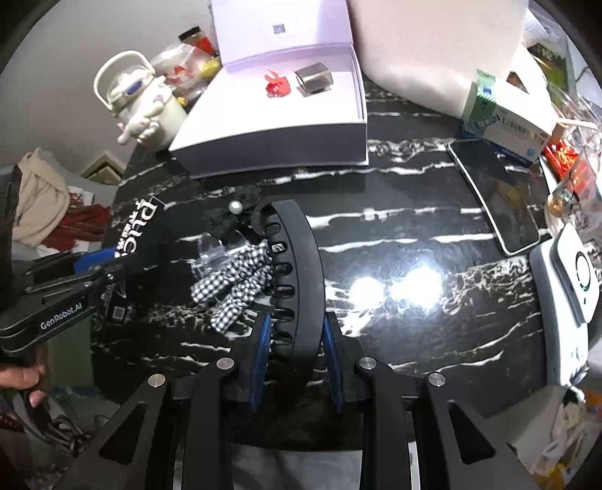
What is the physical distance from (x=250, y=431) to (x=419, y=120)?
15.61 inches

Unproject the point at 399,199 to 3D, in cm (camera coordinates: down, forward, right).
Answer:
(-5.6, 20.4, 10.0)

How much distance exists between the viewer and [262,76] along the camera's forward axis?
313mm

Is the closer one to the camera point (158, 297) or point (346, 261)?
point (346, 261)

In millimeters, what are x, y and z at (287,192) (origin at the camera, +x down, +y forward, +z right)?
(-68, 235, -10)

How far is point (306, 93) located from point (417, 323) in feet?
1.089

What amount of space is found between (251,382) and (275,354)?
0.042m

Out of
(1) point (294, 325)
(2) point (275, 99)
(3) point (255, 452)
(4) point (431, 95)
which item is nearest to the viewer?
(1) point (294, 325)

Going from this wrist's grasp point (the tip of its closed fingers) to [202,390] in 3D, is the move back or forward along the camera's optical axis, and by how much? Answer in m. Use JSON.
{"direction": "back", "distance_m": 0.069}

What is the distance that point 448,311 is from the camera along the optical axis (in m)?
0.162

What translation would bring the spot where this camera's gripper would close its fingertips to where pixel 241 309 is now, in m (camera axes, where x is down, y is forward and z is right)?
(0.008, 0.063, -0.049)

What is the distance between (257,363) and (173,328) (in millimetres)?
182

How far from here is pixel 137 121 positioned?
23.5 centimetres

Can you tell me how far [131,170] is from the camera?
34.3 centimetres

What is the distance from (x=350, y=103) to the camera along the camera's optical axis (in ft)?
0.848

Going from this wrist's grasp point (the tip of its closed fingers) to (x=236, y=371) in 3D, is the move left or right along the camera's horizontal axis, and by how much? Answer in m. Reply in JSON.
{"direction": "left", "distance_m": 0.023}

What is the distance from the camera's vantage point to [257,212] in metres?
0.204

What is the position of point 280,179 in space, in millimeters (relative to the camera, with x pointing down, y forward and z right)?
(-85, 243, -18)

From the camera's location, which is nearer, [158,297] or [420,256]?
[420,256]

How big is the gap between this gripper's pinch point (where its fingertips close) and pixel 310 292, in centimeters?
2.3

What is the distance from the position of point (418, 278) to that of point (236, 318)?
161 millimetres

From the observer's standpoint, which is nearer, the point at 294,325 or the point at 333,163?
the point at 294,325

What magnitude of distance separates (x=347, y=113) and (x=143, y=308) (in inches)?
13.89

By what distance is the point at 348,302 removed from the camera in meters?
0.186

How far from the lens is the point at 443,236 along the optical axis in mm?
183

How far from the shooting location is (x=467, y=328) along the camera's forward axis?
15.3 centimetres

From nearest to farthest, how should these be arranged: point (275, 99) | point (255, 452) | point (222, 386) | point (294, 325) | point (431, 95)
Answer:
point (222, 386) → point (294, 325) → point (255, 452) → point (431, 95) → point (275, 99)
